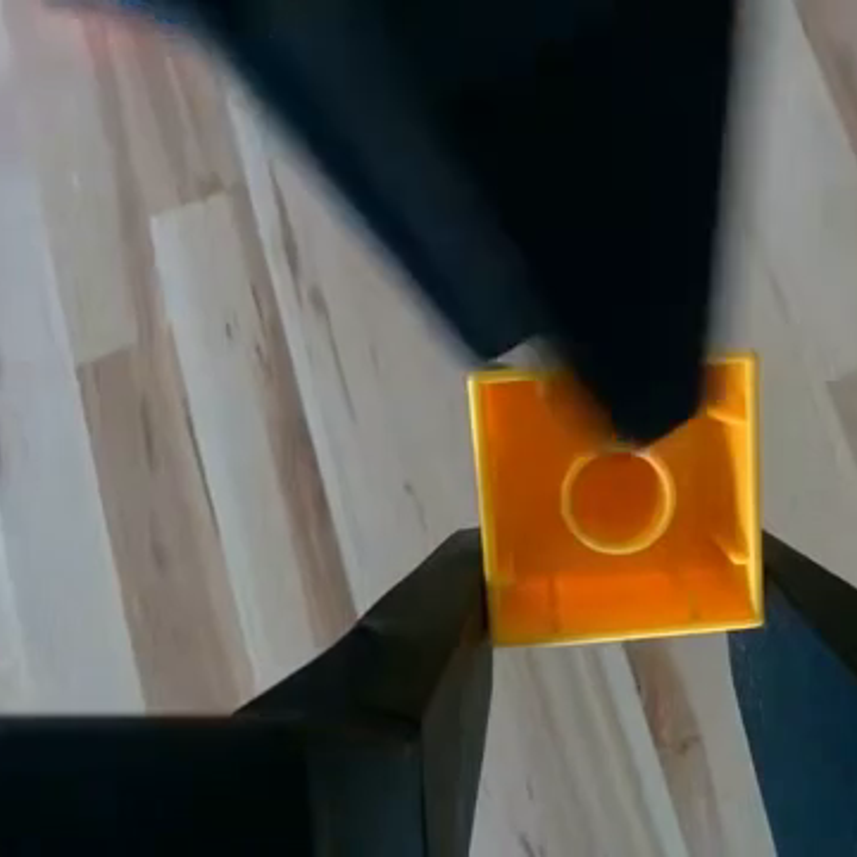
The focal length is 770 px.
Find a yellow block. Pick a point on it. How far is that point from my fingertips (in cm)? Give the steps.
Where the fingertips would meet: at (612, 570), depth ~ 11.0 cm
Yellow block: at (615, 505), depth ~ 8.8 cm
Forward = object depth - fingertip depth = 8.8 - 11.0 = -2.2 cm
Right of the fingertips ~ -0.2 cm
Down from the fingertips ~ -1.1 cm
Distance = sqrt(forward**2 + right**2 + down**2) = sqrt((-2.2)**2 + (-0.2)**2 + (-1.1)**2) = 2.5 cm
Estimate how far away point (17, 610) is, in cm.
29.7
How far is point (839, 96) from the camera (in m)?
0.280
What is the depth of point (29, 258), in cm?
31.6
